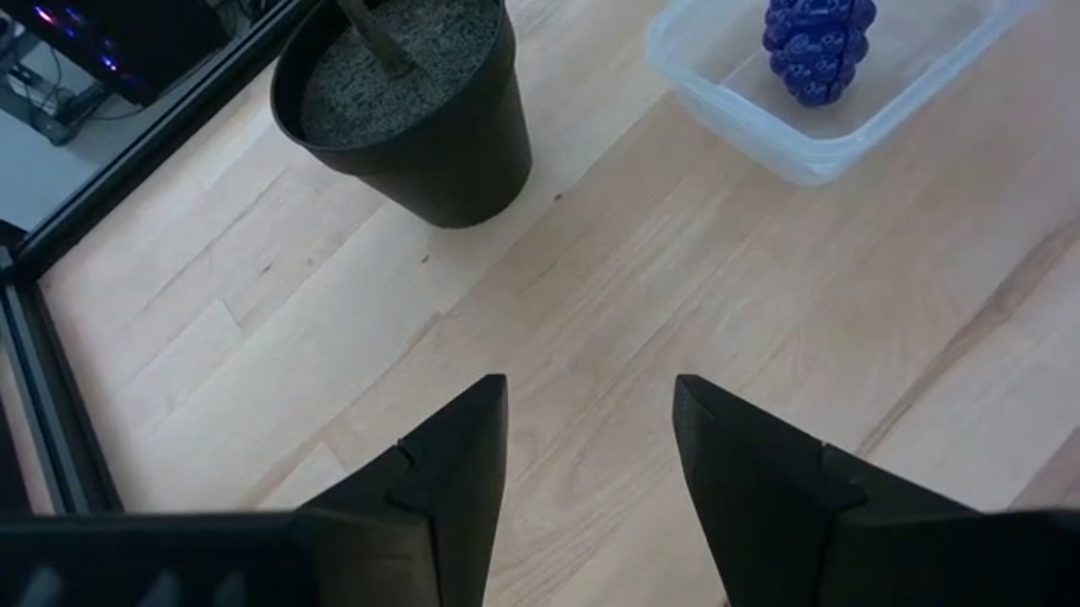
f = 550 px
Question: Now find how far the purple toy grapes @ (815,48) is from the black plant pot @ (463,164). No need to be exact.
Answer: Around 17 cm.

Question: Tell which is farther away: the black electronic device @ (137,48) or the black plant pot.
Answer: The black electronic device.

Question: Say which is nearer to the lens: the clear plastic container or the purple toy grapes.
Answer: The purple toy grapes.

